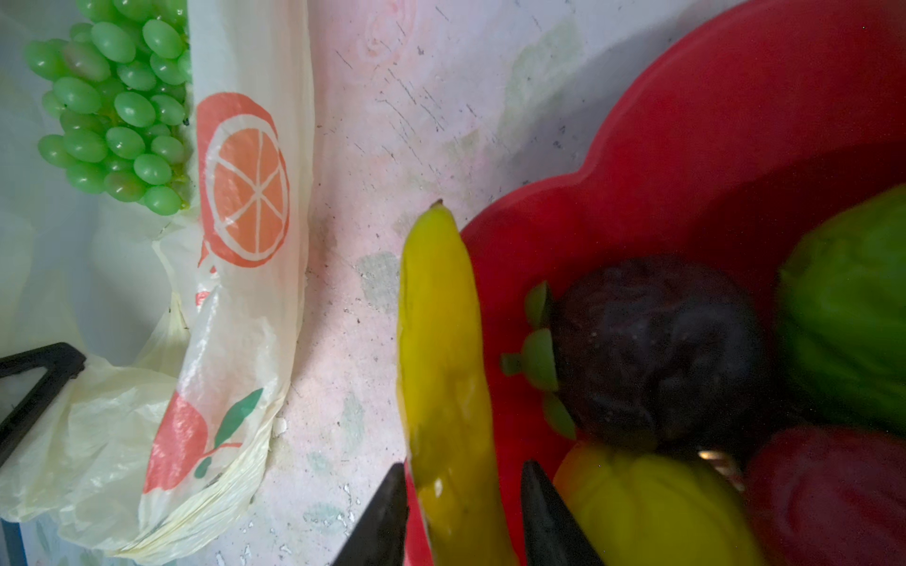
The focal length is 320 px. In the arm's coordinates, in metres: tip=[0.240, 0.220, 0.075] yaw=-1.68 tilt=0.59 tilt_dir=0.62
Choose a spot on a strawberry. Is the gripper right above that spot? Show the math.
Strawberry: at (827, 494)
Going straight down, the gripper lands at: (457, 472)
Offset right in the image ≈ 0.081 m
Offset up in the image ≈ 0.014 m, ignoring height (the point only appears below the landing spot because of the viewpoint)
Image right, in the arm's axes = (cos(yaw), sin(yaw)) = (cos(-1.68), sin(-1.68)) = (-0.109, -0.994)
Image up, in the arm's axes = (-sin(yaw), cos(yaw)) = (0.994, -0.109)
Move = offset right × image right + offset up × image up = 0.081 × (-0.109, -0.994) + 0.014 × (0.994, -0.109) = (0.005, -0.082) m
Goal = tip + move = (0.240, 0.220) + (0.005, -0.082) = (0.245, 0.138) m
Length of the move = √(0.005² + (-0.082)²) = 0.082 m
Lined up (within 0.02 m)? 0.082 ≥ 0.02, so no
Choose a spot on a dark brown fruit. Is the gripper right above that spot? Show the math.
Dark brown fruit: at (657, 343)
Going straight down, the gripper lands at: (457, 472)
Offset right in the image ≈ 0.051 m
Offset up in the image ≈ 0.039 m
Image right, in the arm's axes = (cos(yaw), sin(yaw)) = (cos(-1.68), sin(-1.68)) = (-0.109, -0.994)
Image up, in the arm's axes = (-sin(yaw), cos(yaw)) = (0.994, -0.109)
Move = offset right × image right + offset up × image up = 0.051 × (-0.109, -0.994) + 0.039 × (0.994, -0.109) = (0.033, -0.055) m
Goal = tip + move = (0.240, 0.220) + (0.033, -0.055) = (0.273, 0.165) m
Length of the move = √(0.033² + (-0.055)²) = 0.064 m
Lined up (within 0.02 m)? 0.064 ≥ 0.02, so no
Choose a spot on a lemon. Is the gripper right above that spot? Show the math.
Lemon: at (652, 510)
Going straight down, the gripper lands at: (457, 472)
Offset right in the image ≈ 0.050 m
Offset up in the image ≈ 0.001 m
Image right, in the arm's axes = (cos(yaw), sin(yaw)) = (cos(-1.68), sin(-1.68)) = (-0.109, -0.994)
Image up, in the arm's axes = (-sin(yaw), cos(yaw)) = (0.994, -0.109)
Move = offset right × image right + offset up × image up = 0.050 × (-0.109, -0.994) + 0.001 × (0.994, -0.109) = (-0.004, -0.050) m
Goal = tip + move = (0.240, 0.220) + (-0.004, -0.050) = (0.236, 0.170) m
Length of the move = √((-0.004)² + (-0.050)²) = 0.050 m
Lined up (within 0.02 m)? 0.050 ≥ 0.02, so no
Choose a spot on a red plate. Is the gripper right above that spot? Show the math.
Red plate: at (735, 121)
Going straight down, the gripper lands at: (457, 472)
Offset right in the image ≈ 0.071 m
Offset up in the image ≈ 0.095 m
Image right, in the arm's axes = (cos(yaw), sin(yaw)) = (cos(-1.68), sin(-1.68)) = (-0.109, -0.994)
Image up, in the arm's axes = (-sin(yaw), cos(yaw)) = (0.994, -0.109)
Move = offset right × image right + offset up × image up = 0.071 × (-0.109, -0.994) + 0.095 × (0.994, -0.109) = (0.087, -0.081) m
Goal = tip + move = (0.240, 0.220) + (0.087, -0.081) = (0.327, 0.139) m
Length of the move = √(0.087² + (-0.081)²) = 0.119 m
Lined up (within 0.02 m)? 0.119 ≥ 0.02, so no
